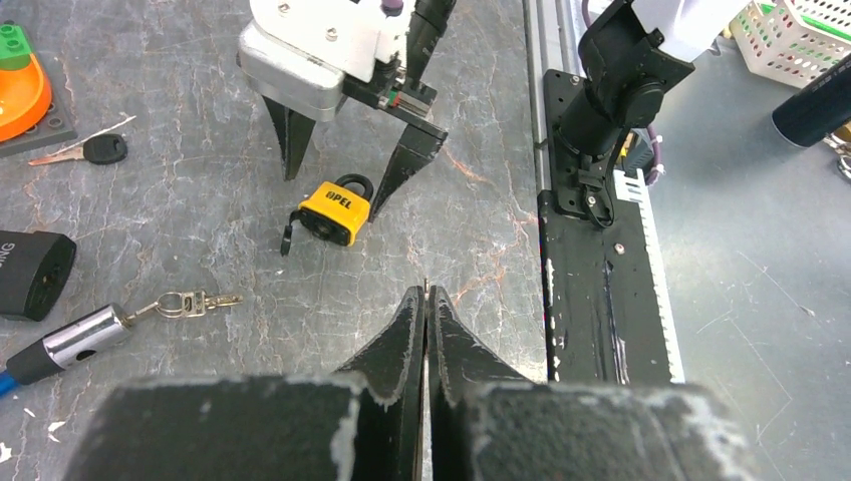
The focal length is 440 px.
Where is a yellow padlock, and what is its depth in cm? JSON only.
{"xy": [332, 212], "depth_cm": 33.7}
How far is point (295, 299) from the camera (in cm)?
33.0
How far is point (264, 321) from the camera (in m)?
0.317
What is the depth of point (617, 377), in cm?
37.0
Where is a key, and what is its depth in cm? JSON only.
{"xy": [101, 149], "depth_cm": 33.7}
